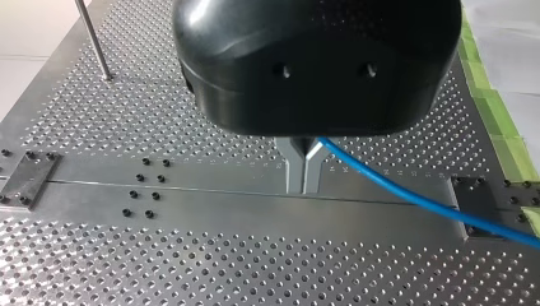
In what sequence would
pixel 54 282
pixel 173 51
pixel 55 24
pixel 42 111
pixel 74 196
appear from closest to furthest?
pixel 54 282
pixel 74 196
pixel 42 111
pixel 173 51
pixel 55 24

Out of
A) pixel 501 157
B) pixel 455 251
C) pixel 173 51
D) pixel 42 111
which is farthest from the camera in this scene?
pixel 173 51

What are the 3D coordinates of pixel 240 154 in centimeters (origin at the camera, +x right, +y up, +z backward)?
(-5.2, 1.6, -59.0)

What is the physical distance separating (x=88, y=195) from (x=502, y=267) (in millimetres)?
545

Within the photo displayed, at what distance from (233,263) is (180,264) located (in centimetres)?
6.5

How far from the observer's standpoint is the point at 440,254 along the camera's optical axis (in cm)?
48.8

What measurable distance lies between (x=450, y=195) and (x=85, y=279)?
488mm

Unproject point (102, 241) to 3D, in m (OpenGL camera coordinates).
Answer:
(-0.216, -0.096, -0.489)

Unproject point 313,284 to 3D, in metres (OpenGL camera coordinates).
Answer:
(0.047, -0.142, -0.459)

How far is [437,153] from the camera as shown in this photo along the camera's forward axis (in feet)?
1.97

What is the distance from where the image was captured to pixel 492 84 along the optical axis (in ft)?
2.35

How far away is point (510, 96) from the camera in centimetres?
69.6

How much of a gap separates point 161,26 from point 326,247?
600 mm

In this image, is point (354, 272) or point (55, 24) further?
point (55, 24)

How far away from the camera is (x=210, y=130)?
0.62 m

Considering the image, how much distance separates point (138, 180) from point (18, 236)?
0.523ft

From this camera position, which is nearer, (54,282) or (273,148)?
(54,282)

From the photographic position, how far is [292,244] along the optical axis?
19.42 inches

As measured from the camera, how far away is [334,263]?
47.7cm

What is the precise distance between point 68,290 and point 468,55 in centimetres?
79.1

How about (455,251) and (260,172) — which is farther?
(260,172)

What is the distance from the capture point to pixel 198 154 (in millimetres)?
588

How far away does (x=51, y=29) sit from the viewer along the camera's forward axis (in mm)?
1701
